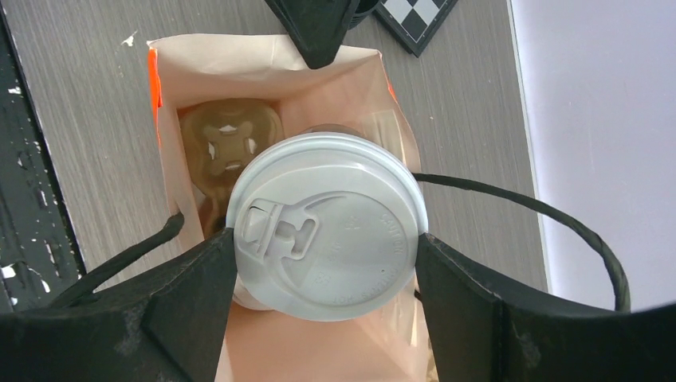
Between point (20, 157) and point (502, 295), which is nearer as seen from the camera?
point (502, 295)

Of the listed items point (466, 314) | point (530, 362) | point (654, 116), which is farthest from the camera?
point (654, 116)

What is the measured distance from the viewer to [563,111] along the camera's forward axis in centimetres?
59.2

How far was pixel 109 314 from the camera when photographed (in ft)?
0.200

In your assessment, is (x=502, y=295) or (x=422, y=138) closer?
(x=502, y=295)

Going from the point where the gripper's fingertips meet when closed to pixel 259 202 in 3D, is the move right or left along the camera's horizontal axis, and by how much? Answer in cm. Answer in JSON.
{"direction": "left", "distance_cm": 2.5}

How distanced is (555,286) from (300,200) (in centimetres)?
72.7

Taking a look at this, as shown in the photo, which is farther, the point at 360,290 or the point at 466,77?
the point at 466,77

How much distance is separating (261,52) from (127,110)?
0.289 metres

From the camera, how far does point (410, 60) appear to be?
52.4cm

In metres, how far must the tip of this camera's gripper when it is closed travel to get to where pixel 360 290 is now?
0.028

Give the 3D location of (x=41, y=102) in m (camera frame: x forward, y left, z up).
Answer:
(0.345, 0.296, 0.094)

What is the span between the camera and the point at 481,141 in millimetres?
588

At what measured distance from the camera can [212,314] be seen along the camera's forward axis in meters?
0.113

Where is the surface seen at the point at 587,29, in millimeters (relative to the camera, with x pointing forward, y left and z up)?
(529, -394, 257)

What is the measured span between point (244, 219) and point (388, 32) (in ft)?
1.513

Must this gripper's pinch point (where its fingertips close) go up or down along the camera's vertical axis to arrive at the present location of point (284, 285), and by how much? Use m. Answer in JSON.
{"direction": "down", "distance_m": 0.020}

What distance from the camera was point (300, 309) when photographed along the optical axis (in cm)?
15.3

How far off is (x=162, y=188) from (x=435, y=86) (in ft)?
1.384

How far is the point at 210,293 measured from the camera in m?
0.111

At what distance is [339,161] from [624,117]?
0.593 metres

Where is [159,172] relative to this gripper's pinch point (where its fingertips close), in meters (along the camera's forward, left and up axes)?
(0.241, 0.196, 0.044)

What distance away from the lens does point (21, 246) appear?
0.342 metres

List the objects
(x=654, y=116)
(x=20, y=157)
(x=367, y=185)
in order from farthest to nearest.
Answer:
(x=654, y=116), (x=20, y=157), (x=367, y=185)

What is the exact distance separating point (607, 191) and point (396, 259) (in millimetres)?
595

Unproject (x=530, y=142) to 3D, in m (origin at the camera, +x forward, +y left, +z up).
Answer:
(0.639, -0.367, 0.098)

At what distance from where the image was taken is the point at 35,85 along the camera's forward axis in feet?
1.125
